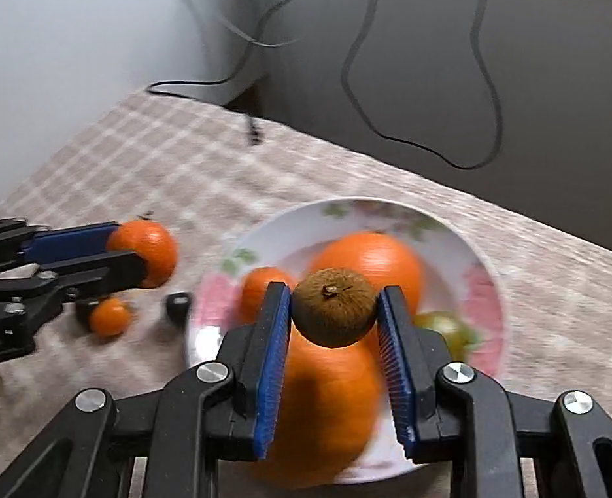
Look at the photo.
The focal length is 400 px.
Operator: Is the brown kiwi at pixel (333, 307) nearer than 9 in to the camera or not? Write 1 for yes and 0 for no.
Robot: 1
Operator: Camera-to-dark fruit at pixel (178, 304) range in inches? Tell me briefly.
Robot: Maybe 9.9 in.
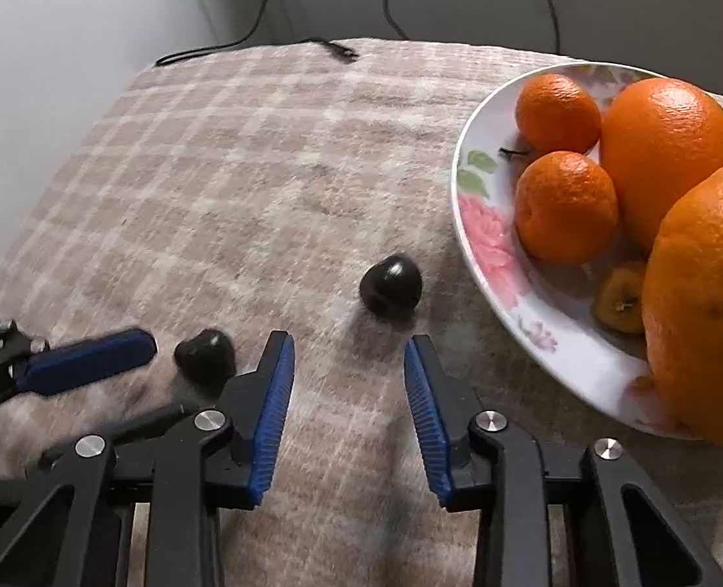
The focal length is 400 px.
Operator: Is the small yellow-brown fruit at pixel (620, 303) nearer than 7.2 in to the camera or not? Write 1 for yes and 0 for no.
Robot: 1
Operator: Camera-to-flowered plate at pixel (480, 222) range in inches? Tell me briefly.
Robot: Maybe 5.2 in.
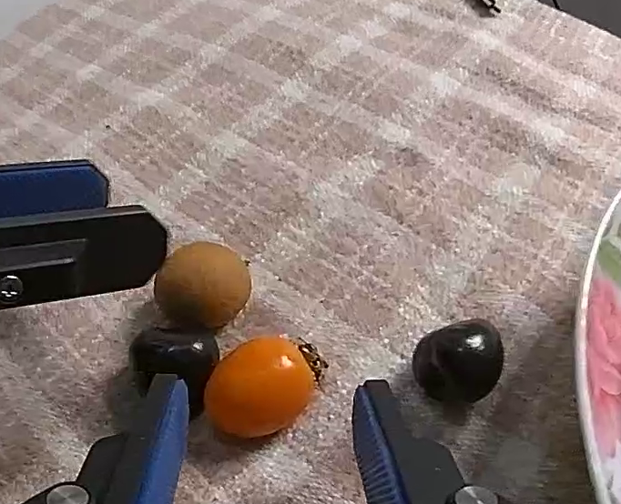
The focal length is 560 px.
Operator: Is the point at (319, 373) nearer than 4 in to the camera or not? Write 1 for yes and 0 for no.
Robot: 0
Operator: Camera-to-small orange persimmon at pixel (260, 385) range in inches? Tell me briefly.
Robot: Maybe 5.3 in.
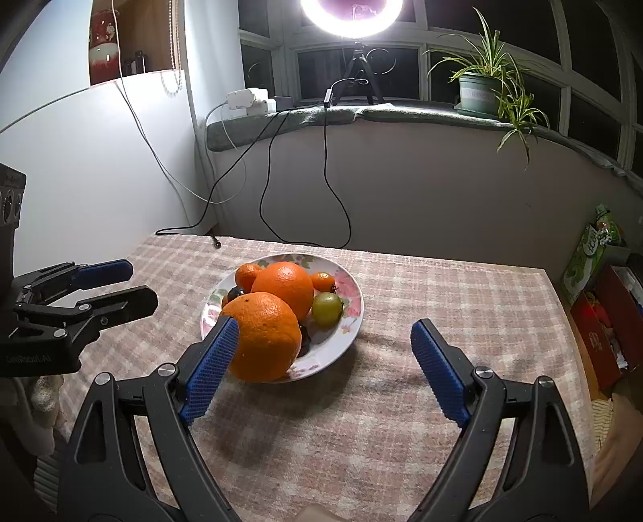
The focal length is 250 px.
Operator: Is the small orange tomato-like fruit at pixel (322, 281) nearer than 20 in to the camera or not? Write 1 for yes and 0 for no.
Robot: 1
Operator: Camera-to-green grape at pixel (326, 308) range in inches? Tell me briefly.
Robot: Maybe 9.7 in.
